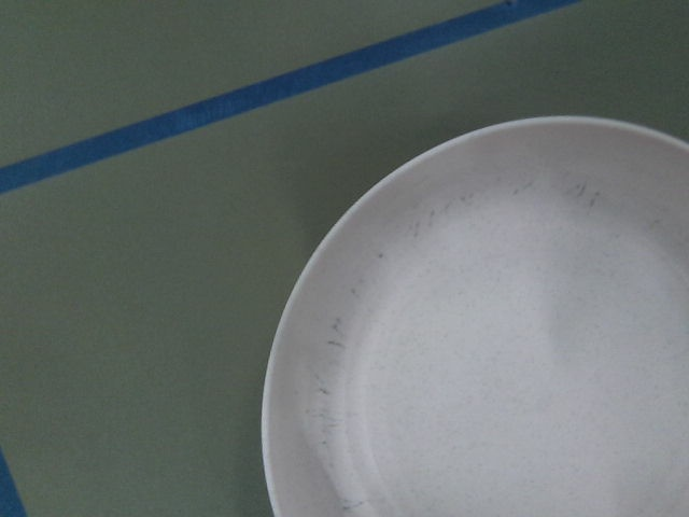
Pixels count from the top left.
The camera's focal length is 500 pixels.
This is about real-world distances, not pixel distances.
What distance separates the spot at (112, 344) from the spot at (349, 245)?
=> 0.106m
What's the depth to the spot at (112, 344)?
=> 0.203m
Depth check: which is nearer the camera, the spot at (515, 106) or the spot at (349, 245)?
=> The spot at (349, 245)
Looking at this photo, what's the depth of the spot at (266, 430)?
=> 0.178m
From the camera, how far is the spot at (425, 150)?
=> 0.211m
